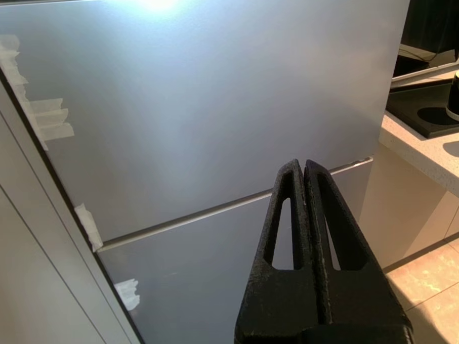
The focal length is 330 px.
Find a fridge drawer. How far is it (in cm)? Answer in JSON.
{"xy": [207, 92], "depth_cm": 49.1}
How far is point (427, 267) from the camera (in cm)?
143.1
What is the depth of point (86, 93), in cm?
42.1
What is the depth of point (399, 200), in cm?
105.9
